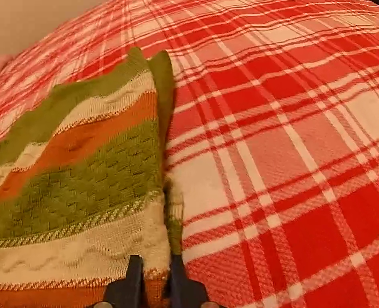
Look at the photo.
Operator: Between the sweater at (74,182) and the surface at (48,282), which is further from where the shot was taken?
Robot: It would be the sweater at (74,182).
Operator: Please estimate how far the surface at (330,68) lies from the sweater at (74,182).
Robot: Roughly 25.6 cm in a straight line.
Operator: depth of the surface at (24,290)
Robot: The depth is 10.7 cm.
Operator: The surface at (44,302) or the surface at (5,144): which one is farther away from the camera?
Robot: The surface at (5,144), by depth.
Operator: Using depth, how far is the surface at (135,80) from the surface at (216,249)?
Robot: It comes to 15.9 cm.
